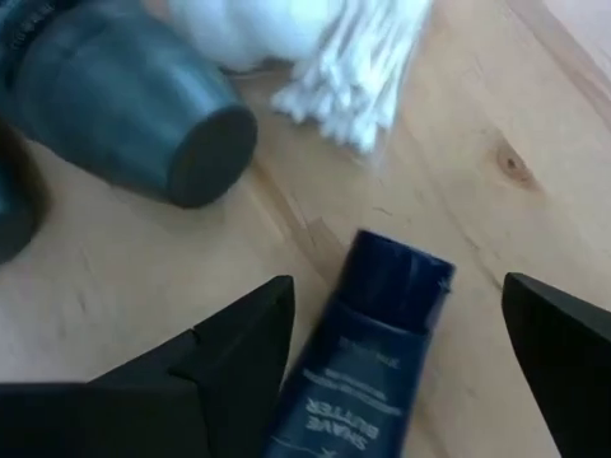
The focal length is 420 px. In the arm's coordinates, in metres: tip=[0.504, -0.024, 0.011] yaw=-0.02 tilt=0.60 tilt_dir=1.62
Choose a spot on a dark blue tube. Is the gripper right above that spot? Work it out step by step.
Dark blue tube: at (351, 383)
Going straight down, the gripper lands at: (407, 297)
Offset right in the picture ≈ -0.014 m
Offset up in the picture ≈ -0.021 m
Picture right, in the arm's axes = (cos(yaw), sin(yaw)) = (cos(-0.02), sin(-0.02)) = (1.000, -0.020)
Picture up, in the arm's axes = (-sin(yaw), cos(yaw)) = (0.020, 1.000)
Move = offset right × picture right + offset up × picture up = -0.014 × (1.000, -0.020) + (-0.021) × (0.020, 1.000) = (-0.014, -0.021) m
Target = tip + move = (0.504, -0.024) + (-0.014, -0.021) = (0.490, -0.045) m
Length of the move = √((-0.014)² + (-0.021)²) = 0.025 m
Lined up (within 0.02 m)? 0.025 ≥ 0.02, so no
